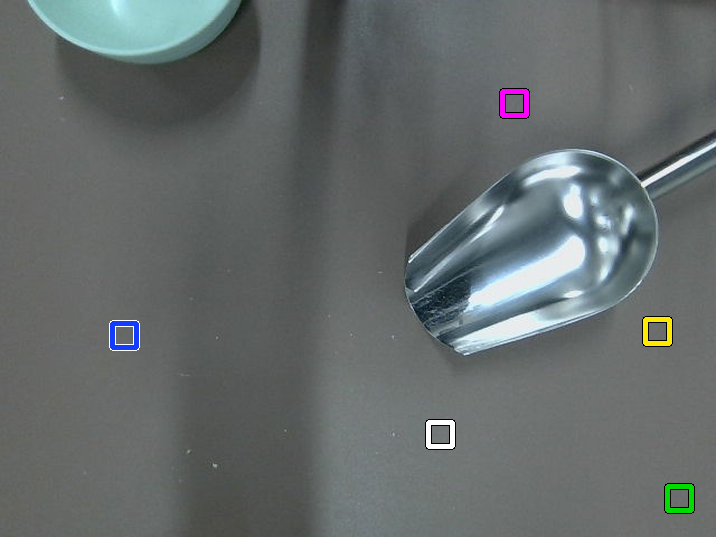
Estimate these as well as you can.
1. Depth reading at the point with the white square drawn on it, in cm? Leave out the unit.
33.3
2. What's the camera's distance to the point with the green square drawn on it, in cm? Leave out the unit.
33.0
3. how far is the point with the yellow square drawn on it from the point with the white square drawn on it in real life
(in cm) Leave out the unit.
15.4
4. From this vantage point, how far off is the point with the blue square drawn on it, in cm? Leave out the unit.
33.7
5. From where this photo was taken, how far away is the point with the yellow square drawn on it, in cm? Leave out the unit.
33.2
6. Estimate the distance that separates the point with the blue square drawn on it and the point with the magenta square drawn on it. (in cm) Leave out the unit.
29.5
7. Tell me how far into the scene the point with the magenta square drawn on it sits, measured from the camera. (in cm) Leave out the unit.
33.6
